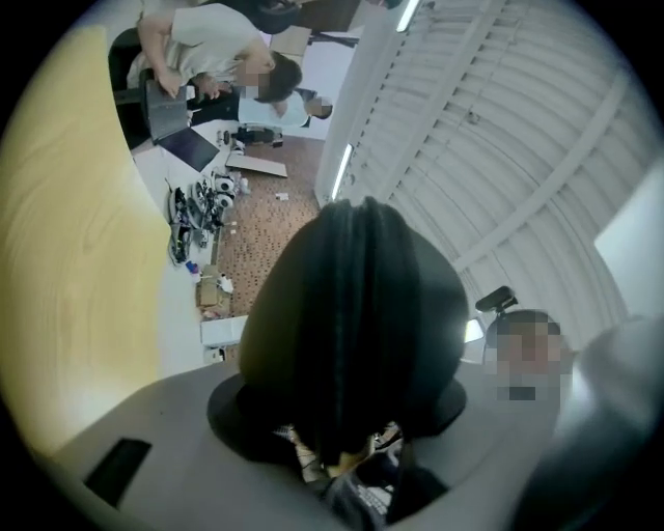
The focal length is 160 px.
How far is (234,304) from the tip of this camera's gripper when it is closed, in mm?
2726

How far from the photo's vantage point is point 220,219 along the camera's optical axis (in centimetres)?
277.4

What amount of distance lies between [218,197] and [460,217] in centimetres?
416.0

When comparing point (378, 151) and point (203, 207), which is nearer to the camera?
point (203, 207)

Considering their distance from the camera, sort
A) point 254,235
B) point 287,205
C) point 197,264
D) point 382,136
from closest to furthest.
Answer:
point 197,264
point 382,136
point 254,235
point 287,205

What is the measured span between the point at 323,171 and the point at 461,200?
3461 mm

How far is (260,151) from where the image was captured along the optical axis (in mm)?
4518

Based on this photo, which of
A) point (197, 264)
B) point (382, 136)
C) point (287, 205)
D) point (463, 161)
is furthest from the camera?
point (287, 205)

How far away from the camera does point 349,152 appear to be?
2.441 metres

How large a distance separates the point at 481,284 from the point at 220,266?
12.405 ft

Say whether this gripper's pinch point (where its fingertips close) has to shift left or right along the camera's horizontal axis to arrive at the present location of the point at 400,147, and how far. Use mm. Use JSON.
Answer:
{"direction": "right", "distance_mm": 968}

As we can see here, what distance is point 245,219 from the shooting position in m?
3.102

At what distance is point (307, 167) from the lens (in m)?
4.873

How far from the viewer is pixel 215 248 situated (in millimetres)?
2524

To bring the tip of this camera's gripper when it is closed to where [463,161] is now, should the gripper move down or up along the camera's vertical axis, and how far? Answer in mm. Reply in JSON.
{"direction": "up", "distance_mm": 1217}

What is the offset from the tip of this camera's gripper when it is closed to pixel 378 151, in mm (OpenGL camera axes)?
(735, 2120, -2245)

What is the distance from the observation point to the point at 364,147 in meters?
2.647

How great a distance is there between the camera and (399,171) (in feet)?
6.449

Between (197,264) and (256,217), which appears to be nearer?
(197,264)

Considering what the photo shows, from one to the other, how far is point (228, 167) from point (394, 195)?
13.897 feet

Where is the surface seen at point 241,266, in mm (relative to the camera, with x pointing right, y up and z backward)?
(-1716, 42, -2584)

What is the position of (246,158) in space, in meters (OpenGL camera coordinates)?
(-2.644, 3.257, -3.689)

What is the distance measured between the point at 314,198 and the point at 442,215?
3416 mm

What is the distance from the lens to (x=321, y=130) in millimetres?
5979

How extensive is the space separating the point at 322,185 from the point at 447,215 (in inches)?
137.56

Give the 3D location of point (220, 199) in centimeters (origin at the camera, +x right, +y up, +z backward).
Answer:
(-246.9, 147.1, -274.7)

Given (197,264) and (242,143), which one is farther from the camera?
(242,143)
